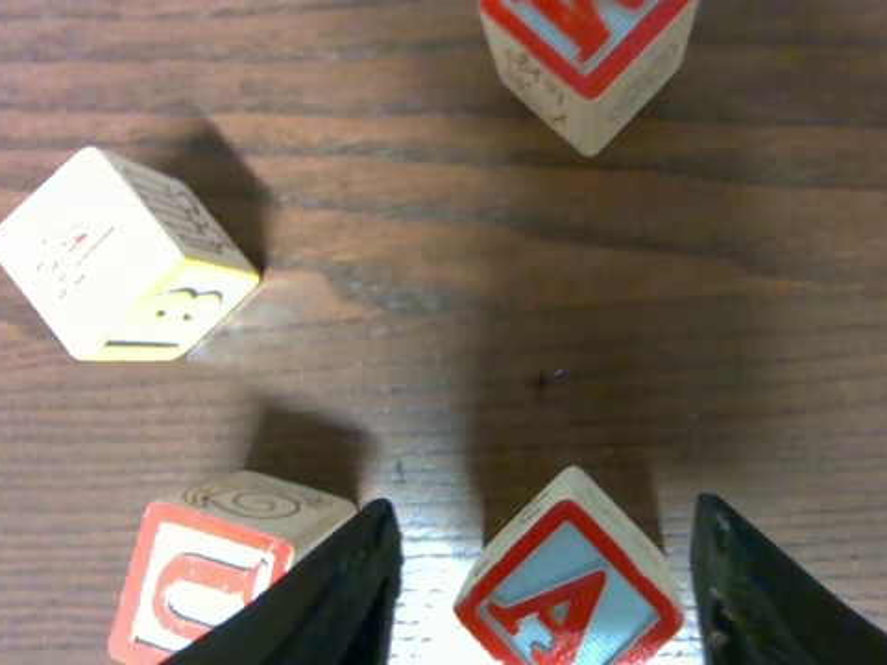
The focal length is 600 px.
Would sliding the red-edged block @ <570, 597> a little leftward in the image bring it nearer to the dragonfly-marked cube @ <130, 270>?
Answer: Yes.
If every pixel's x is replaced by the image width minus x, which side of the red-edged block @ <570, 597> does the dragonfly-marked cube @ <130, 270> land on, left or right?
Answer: Right.
